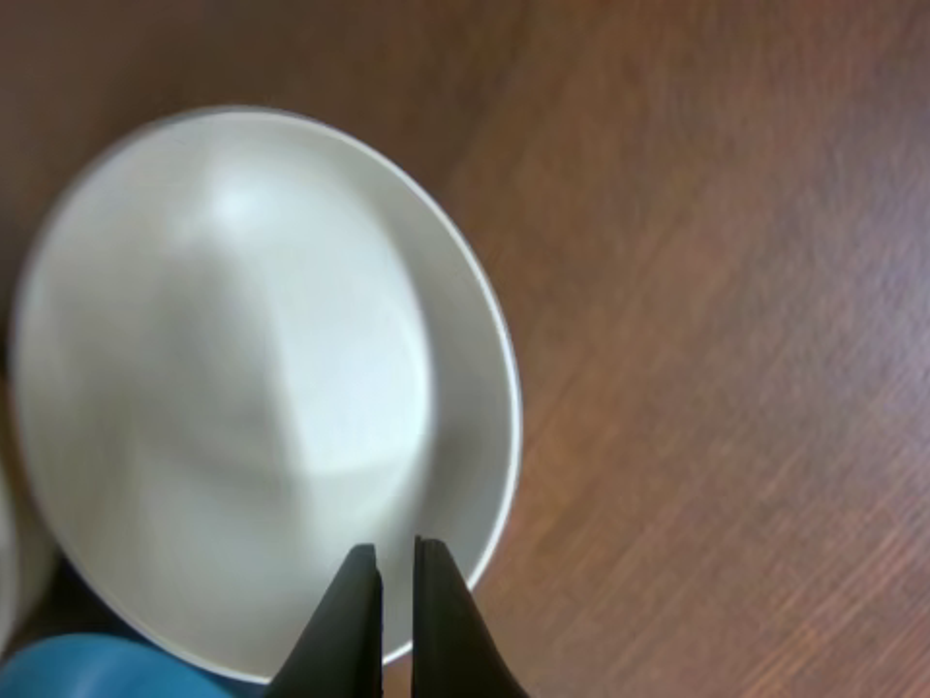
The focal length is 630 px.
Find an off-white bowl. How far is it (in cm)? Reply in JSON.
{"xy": [264, 369], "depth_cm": 26.8}
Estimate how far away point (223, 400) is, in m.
0.276
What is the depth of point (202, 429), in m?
0.282
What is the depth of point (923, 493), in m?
0.193
